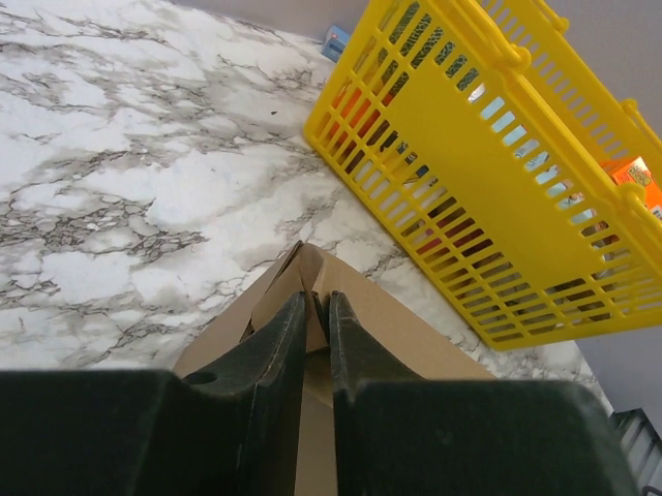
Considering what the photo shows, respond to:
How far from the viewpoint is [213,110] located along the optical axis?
447 mm

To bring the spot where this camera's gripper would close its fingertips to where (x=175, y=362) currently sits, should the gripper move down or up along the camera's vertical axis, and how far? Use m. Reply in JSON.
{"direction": "down", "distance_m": 0.064}

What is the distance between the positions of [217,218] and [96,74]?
180 millimetres

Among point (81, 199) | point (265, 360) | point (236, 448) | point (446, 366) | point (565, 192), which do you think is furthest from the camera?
point (565, 192)

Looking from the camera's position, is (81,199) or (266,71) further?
(266,71)

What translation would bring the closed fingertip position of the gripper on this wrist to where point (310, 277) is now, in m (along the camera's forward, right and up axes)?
(0.011, -0.003, 0.009)

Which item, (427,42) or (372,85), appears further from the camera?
(372,85)

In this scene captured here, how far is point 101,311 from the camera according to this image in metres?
0.29

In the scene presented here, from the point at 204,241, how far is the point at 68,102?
16.9cm

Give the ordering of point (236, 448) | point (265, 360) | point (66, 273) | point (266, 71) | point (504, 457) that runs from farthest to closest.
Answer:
point (266, 71)
point (66, 273)
point (265, 360)
point (236, 448)
point (504, 457)

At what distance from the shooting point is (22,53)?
35.1cm

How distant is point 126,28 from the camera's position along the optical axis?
43.1 centimetres

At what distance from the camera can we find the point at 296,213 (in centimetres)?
44.5

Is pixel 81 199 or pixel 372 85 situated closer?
pixel 81 199

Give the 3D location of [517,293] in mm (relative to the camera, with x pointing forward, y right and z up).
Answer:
(444, 203, -45)

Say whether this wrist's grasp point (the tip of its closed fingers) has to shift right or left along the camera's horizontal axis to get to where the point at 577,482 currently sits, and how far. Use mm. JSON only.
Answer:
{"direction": "right", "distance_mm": 23}

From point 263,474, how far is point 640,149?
66.7cm

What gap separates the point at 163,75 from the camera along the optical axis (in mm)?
430

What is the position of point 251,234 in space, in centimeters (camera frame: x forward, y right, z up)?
(40.0, -8.1, 1.9)

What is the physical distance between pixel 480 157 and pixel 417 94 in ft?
0.28

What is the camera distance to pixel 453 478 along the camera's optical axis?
0.03 metres

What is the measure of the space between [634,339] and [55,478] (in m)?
0.81

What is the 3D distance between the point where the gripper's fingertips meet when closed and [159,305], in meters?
0.21

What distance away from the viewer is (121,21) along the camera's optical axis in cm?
43.1

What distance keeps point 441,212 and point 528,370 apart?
273 mm

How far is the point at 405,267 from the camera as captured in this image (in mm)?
507

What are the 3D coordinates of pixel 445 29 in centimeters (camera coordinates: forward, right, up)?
(33.5, 9.3, 18.6)
